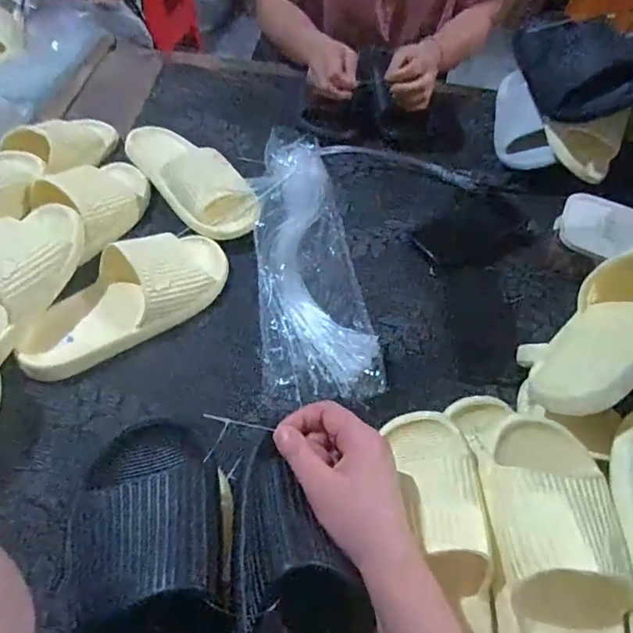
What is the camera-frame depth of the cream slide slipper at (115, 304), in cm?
56.7
